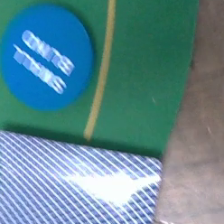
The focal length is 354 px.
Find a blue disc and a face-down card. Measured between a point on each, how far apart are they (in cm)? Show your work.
Blue disc: pixel (48, 58), depth ≈ 16.8 cm
Face-down card: pixel (77, 204), depth ≈ 17.7 cm
Offset in the image plane ≈ 7.3 cm
Depth offset = 17.7 − 16.8 = 0.9 cm
Total distance = √(offset in the image plane² + depth offset²) = √(7.3² + 0.9²) = 7.4 cm
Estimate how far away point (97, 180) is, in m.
0.170
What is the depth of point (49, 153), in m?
0.177
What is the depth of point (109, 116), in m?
0.166
